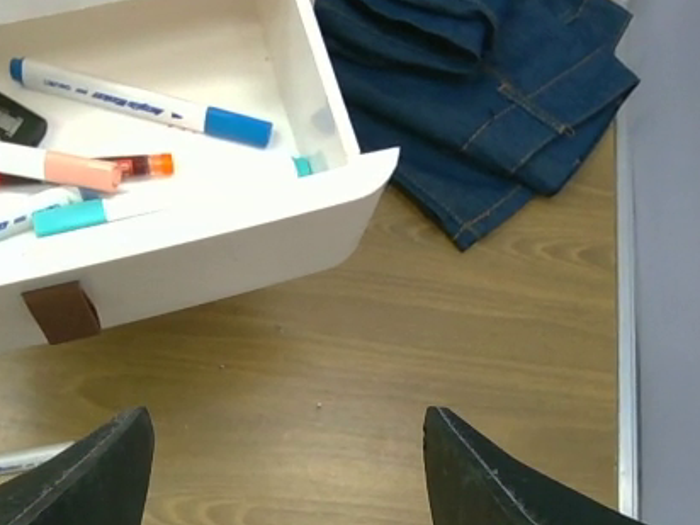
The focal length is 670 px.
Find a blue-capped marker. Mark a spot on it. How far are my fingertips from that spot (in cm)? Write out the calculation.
Where the fingertips would meet: at (284, 423), depth ≈ 14.9 cm
Blue-capped marker: at (75, 85), depth ≈ 30.6 cm
Ahead = object depth - fingertip depth = 30.6 - 14.9 = 15.7 cm
Right of the fingertips ≈ -10.3 cm
Down from the fingertips ≈ -13.4 cm
Distance = √(ahead² + right² + down²) = √(15.7² + (-10.3)² + (-13.4)²) = 23.1 cm
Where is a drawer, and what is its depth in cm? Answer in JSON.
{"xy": [233, 43], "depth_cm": 32.6}
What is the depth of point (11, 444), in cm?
42.1
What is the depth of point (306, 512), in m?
0.428
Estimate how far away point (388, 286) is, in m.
0.476
